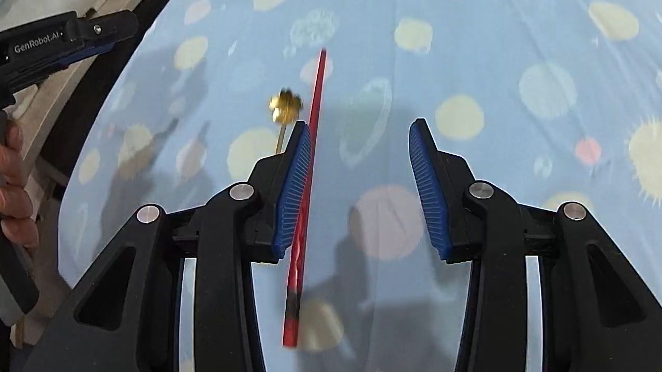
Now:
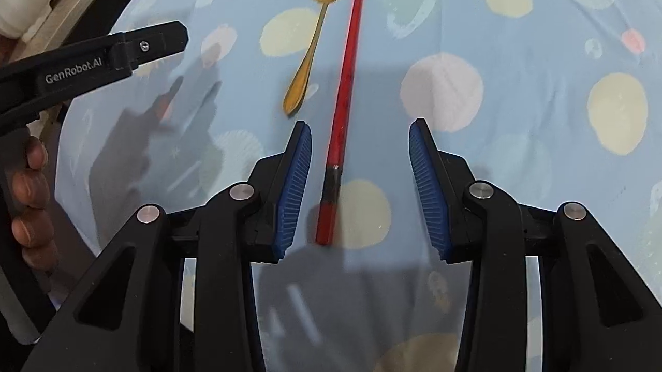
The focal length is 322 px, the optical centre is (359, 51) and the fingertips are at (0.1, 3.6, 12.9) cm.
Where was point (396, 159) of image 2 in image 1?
[346, 284]
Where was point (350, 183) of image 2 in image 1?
[308, 303]
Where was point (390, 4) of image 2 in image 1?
[343, 129]
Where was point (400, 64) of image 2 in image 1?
[350, 196]
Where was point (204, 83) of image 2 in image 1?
[182, 197]
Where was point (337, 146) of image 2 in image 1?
[296, 274]
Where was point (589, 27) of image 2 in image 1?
[541, 141]
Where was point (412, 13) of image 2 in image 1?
[363, 138]
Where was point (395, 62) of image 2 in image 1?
[346, 194]
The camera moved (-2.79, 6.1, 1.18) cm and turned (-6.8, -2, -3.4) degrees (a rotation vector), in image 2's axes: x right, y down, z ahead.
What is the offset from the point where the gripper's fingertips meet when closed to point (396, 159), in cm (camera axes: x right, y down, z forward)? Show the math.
In image 1: (346, 284)
Lens distortion: too large to triangulate
Depth ≈ 15.4 cm
Right of the camera ≈ 1.9 cm
Down from the camera ≈ 5.4 cm
Offset = (right, down, depth) − fingertips = (1.9, 5.4, 15.4) − (0.1, 3.6, 12.9) = (1.8, 1.8, 2.5) cm
Would the fingertips close on that exact spot? no
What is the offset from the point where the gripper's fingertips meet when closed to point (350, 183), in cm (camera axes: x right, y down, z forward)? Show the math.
In image 1: (308, 303)
Lens distortion: too large to triangulate
Depth ≈ 15.0 cm
Right of the camera ≈ -0.5 cm
Down from the camera ≈ 6.6 cm
Offset = (right, down, depth) − fingertips = (-0.5, 6.6, 15.0) − (0.1, 3.6, 12.9) = (-0.6, 3.0, 2.1) cm
Would the fingertips close on that exact spot? no
